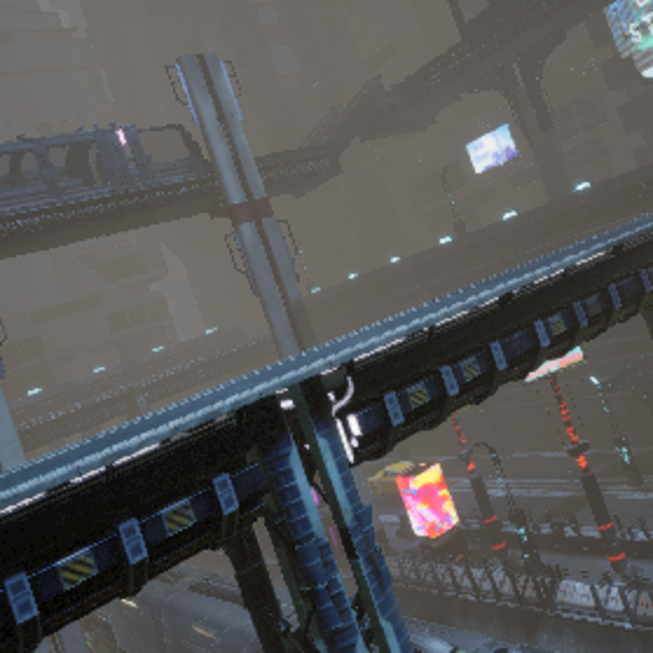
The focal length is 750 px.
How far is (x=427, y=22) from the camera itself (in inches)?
2439

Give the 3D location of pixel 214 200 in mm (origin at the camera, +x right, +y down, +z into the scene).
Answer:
(-5751, -6961, 40875)

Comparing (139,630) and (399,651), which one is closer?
(399,651)

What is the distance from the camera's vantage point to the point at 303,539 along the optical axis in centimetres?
1179

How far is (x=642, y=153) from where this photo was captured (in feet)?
146

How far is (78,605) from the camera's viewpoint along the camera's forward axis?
10424mm

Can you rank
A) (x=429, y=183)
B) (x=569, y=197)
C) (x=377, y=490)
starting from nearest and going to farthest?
(x=569, y=197) < (x=377, y=490) < (x=429, y=183)

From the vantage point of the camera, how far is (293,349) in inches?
1523

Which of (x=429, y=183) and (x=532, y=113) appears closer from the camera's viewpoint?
(x=532, y=113)

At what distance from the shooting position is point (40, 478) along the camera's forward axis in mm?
10205

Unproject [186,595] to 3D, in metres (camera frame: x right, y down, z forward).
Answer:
(-4.84, 9.65, 29.89)

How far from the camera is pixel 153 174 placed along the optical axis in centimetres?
3769

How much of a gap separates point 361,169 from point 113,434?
6688 centimetres

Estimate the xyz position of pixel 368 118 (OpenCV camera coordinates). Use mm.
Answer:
(2782, -13053, 45435)

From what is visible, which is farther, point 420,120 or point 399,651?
point 420,120

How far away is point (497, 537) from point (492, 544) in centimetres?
40

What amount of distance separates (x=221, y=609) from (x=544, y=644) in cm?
1163

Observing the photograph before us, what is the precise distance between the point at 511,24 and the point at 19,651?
36979 mm

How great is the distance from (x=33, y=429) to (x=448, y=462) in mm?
29433

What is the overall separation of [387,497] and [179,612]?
71.1ft

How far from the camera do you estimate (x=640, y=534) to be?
2968cm

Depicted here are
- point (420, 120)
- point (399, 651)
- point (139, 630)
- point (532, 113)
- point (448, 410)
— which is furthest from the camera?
point (420, 120)

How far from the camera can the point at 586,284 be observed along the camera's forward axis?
15.7 metres
